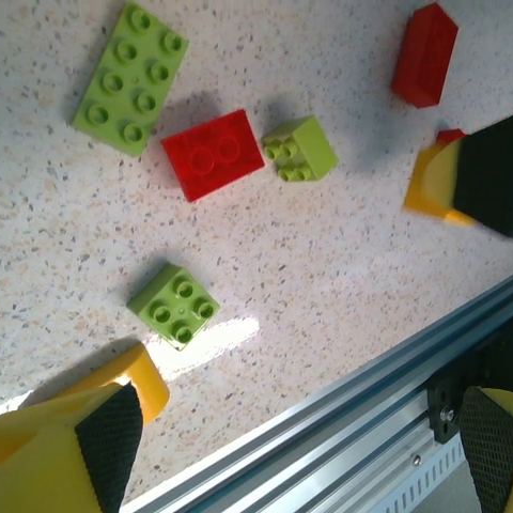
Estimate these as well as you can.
If a robot misplaced the red lego near 217,152 onto the large light green lego near 120,107's location, which direction in the image fixes it, right or left?
Right
Printed on a clear overhead transparency and flipped over, which side of the red lego near 217,152 would the large light green lego near 120,107 show up on, right or left?
Right
If y counts upward from the bottom of the image, does max(y of the light green brick near 174,305, y of the red lego near 217,152) equal the y of the light green brick near 174,305?
No
